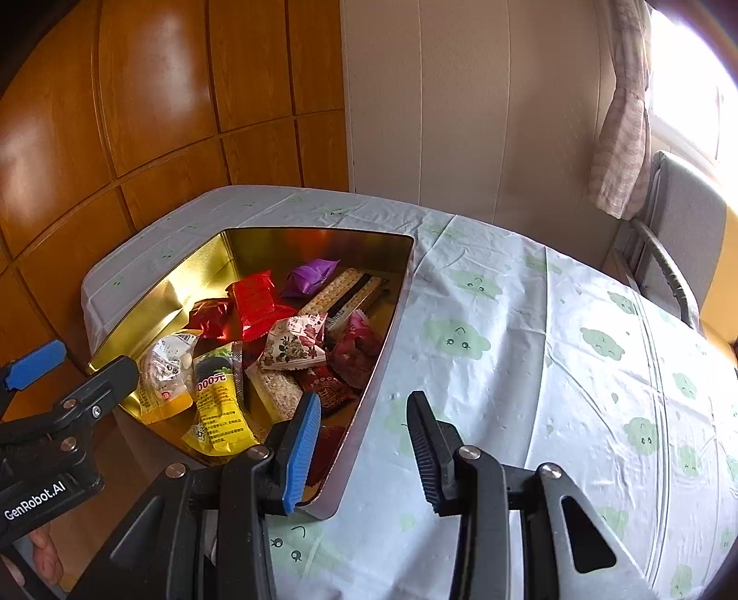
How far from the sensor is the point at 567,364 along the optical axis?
223mm

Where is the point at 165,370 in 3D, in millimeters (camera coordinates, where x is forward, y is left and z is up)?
(194, 165, -41)

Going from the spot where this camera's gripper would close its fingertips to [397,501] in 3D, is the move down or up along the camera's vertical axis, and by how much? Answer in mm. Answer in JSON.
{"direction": "down", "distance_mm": 80}

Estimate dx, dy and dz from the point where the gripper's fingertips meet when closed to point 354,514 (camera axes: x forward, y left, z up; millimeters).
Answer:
(22, 6, -86)

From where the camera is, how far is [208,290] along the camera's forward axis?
336mm

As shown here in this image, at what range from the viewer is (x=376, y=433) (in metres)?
0.192

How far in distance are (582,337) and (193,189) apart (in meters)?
1.019

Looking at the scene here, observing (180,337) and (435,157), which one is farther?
(435,157)

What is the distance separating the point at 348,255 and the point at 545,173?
1.126 meters

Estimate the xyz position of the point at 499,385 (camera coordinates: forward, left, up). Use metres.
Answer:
(0.217, -0.116, -0.053)

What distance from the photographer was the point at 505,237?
1.316 ft

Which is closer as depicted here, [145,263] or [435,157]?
[145,263]

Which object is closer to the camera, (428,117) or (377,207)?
(377,207)

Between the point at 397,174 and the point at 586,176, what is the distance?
3.031ft

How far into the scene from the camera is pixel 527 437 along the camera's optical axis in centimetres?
17.9

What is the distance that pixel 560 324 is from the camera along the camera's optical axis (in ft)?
0.859

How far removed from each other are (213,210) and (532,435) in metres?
0.711

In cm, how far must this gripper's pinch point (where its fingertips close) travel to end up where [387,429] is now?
7.9

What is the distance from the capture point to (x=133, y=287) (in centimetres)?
35.9

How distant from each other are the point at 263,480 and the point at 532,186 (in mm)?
1354

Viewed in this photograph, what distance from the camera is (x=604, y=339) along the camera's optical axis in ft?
0.796

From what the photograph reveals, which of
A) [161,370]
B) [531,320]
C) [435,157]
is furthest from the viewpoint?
[435,157]

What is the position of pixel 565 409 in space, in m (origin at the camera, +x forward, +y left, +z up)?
(0.191, -0.175, -0.075)

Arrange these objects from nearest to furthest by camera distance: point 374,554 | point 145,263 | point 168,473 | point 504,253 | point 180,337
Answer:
point 168,473 → point 374,554 → point 180,337 → point 504,253 → point 145,263

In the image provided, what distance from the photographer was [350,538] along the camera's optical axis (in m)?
0.139

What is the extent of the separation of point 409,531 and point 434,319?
193mm

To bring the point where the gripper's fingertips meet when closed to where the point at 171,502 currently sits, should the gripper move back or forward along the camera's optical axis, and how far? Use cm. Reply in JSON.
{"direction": "back", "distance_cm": 8.0}
